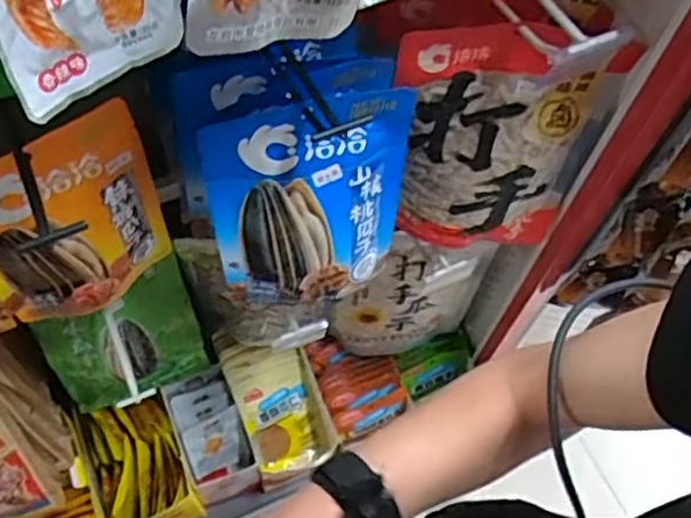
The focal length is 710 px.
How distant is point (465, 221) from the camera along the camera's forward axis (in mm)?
695

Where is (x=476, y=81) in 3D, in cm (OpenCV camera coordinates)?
(10.7, -14.6, 59.3)

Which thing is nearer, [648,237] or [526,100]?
[526,100]

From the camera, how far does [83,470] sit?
0.903m

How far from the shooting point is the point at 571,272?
803 millimetres

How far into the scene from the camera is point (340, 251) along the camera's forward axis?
0.591m

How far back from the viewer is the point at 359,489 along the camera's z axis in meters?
0.370

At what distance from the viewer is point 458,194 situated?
66.8 cm

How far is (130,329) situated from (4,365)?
15.0 cm

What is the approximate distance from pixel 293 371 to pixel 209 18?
2.700 ft

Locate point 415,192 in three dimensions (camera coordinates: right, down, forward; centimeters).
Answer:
(6.7, -6.4, 69.0)

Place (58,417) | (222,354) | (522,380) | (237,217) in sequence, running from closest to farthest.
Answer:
(522,380), (237,217), (58,417), (222,354)

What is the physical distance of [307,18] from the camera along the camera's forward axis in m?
0.343

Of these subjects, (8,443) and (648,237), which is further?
(8,443)

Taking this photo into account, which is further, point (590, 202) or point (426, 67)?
point (590, 202)

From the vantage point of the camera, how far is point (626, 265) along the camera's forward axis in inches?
28.09

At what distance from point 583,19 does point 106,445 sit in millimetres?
780

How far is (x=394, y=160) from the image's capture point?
0.552 metres

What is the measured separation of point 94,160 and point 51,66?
0.180 metres

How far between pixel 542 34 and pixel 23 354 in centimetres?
71.4

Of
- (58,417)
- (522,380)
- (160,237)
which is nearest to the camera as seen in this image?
(522,380)

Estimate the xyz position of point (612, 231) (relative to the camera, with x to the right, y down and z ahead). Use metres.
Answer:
(0.261, -0.027, 0.713)

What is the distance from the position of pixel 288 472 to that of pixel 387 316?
1.038 ft
